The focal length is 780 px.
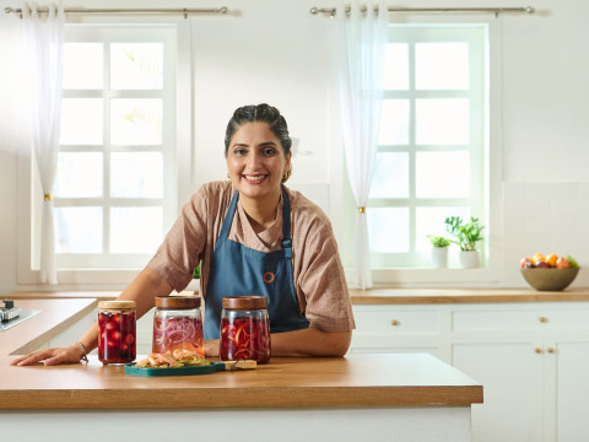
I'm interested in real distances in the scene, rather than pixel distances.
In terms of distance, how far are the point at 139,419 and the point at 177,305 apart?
281mm

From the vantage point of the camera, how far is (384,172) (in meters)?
4.86

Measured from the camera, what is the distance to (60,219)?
4713 mm

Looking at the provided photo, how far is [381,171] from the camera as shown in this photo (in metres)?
4.86

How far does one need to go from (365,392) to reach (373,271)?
326 cm

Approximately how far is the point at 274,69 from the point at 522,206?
5.56 ft

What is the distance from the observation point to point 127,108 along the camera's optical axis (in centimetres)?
476

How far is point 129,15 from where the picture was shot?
458 cm

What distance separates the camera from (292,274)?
2076 mm

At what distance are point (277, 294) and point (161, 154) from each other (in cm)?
284

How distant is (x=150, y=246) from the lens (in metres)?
4.76

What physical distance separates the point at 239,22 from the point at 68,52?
1072 mm

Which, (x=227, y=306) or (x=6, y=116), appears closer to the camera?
(x=227, y=306)

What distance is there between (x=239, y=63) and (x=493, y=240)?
6.07ft

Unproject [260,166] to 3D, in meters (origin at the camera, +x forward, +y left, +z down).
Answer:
(2.02, 0.09, -0.14)

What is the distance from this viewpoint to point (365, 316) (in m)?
4.10

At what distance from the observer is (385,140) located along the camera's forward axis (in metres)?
4.86

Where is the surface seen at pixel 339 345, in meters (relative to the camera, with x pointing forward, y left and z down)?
(1.91, -0.11, 0.30)

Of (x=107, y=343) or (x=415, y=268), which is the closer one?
(x=107, y=343)

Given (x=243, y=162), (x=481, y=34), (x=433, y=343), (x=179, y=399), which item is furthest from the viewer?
(x=481, y=34)

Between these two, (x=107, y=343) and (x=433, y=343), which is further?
(x=433, y=343)

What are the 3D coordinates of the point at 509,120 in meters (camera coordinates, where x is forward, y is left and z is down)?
(4.76, -1.29, -0.60)

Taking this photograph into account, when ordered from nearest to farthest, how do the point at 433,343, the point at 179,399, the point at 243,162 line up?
1. the point at 179,399
2. the point at 243,162
3. the point at 433,343
